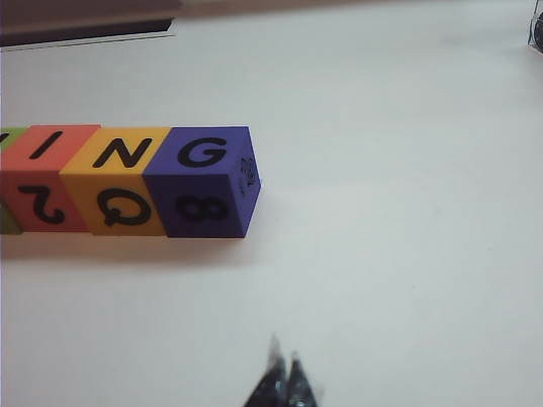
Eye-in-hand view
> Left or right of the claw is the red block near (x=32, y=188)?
Left
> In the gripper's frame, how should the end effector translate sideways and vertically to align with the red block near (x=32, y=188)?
Left by 19 centimetres / down by 7 centimetres
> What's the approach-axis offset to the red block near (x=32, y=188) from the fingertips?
Approx. 19 centimetres
